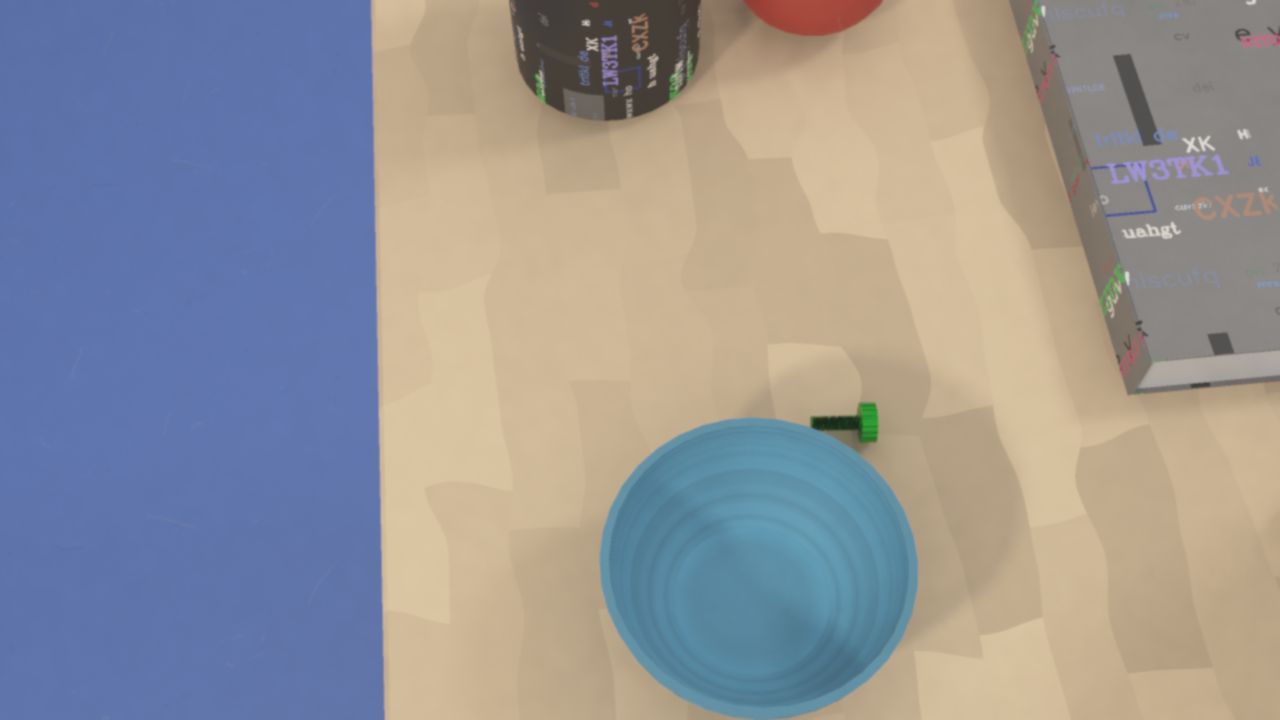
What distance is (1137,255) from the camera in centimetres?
52.3

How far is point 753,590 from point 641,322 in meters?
0.115

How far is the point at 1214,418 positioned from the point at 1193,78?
14.0cm

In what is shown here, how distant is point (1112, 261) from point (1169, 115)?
0.072 m

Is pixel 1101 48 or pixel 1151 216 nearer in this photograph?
pixel 1151 216

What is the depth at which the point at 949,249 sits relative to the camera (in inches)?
21.90

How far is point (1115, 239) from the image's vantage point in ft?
1.729

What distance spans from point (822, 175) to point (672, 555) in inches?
6.96

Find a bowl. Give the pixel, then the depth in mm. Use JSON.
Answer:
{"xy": [758, 568], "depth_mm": 489}

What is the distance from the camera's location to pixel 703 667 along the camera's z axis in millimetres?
469

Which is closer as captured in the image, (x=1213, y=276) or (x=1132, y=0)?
(x=1213, y=276)

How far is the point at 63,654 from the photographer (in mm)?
1147

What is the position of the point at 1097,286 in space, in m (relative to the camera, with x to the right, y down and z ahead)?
(0.174, -0.028, 0.545)

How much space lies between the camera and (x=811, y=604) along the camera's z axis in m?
0.482

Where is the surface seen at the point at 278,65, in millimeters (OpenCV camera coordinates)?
(-365, -297, 1444)

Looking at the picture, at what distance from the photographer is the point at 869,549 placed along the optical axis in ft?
1.558

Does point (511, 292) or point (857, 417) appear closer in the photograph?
point (857, 417)

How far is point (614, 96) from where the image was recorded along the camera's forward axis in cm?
56.8
